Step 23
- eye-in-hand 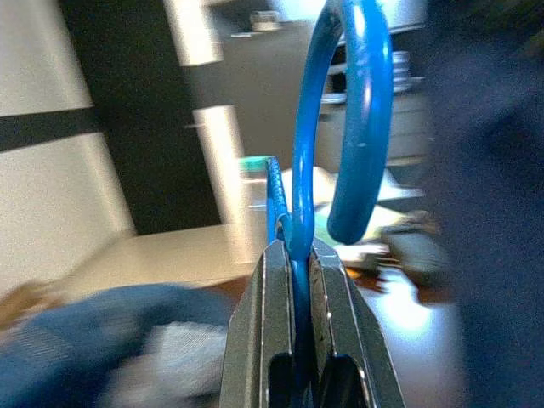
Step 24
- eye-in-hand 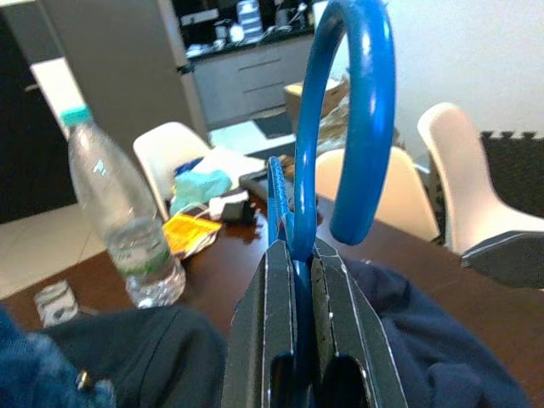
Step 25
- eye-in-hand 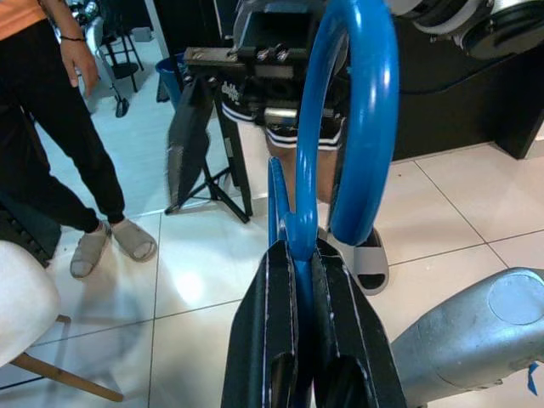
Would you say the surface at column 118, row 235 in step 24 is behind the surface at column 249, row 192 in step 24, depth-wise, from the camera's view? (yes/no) no
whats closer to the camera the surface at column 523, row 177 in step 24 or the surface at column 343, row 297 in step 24 The surface at column 343, row 297 in step 24.
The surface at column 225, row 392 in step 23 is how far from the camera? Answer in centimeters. The depth is 6.3 centimeters.
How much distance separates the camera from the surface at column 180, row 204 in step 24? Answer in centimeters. 104.5 centimeters or so.
